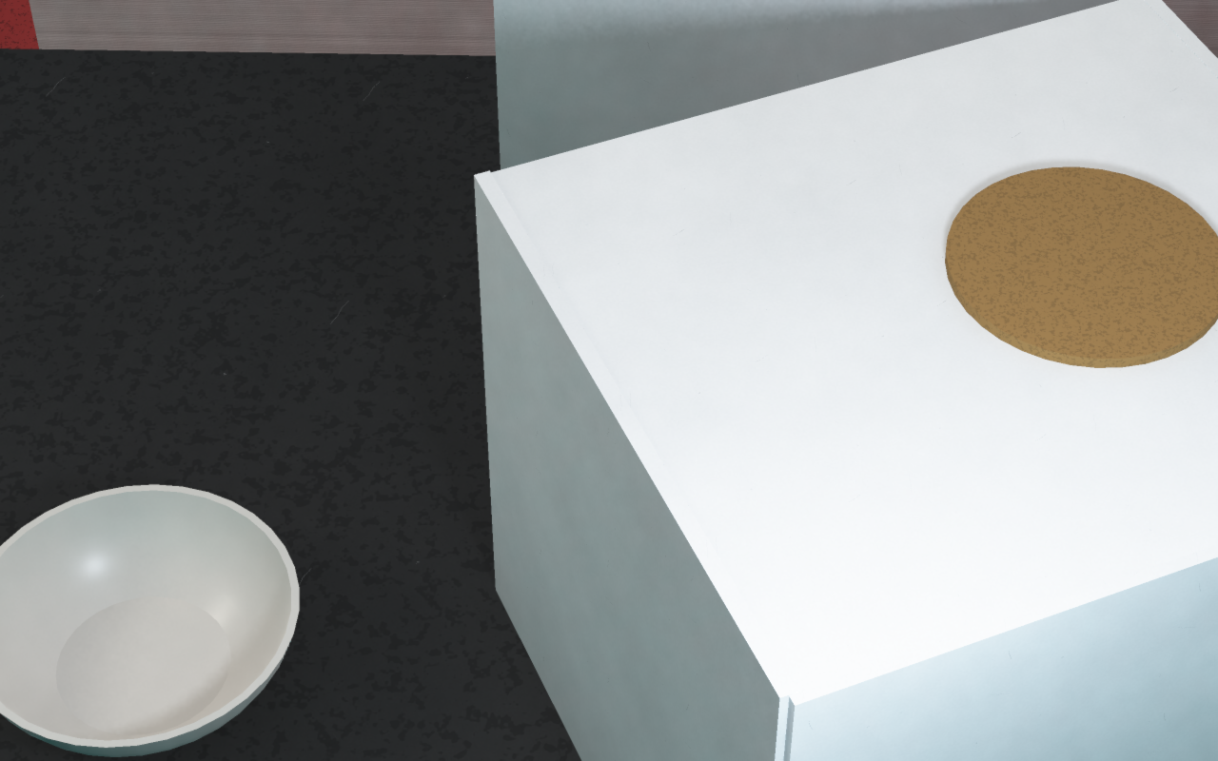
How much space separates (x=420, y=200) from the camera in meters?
1.117

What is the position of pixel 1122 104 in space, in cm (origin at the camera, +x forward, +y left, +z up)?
(82.9, -17.5, 9.4)

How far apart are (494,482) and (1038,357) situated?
0.790ft

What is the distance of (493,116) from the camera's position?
1159mm

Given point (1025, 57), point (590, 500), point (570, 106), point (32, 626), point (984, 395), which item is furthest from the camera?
point (570, 106)

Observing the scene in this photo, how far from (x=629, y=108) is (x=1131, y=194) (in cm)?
26.6

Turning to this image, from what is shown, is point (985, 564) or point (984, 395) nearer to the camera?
point (985, 564)

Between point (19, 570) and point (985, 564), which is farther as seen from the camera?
point (19, 570)

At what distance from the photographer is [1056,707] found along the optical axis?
2.330 ft

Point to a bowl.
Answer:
(141, 618)

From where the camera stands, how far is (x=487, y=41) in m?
1.548

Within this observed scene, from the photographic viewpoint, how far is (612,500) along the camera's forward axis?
2.482 feet

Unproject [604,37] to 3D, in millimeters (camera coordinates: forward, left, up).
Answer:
(974, 2, 137)

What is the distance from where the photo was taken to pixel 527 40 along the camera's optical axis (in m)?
0.989

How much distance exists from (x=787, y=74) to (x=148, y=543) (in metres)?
0.310

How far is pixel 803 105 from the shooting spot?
829 mm

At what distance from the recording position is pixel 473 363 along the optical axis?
1044 millimetres

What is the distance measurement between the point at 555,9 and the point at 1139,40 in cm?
24.1
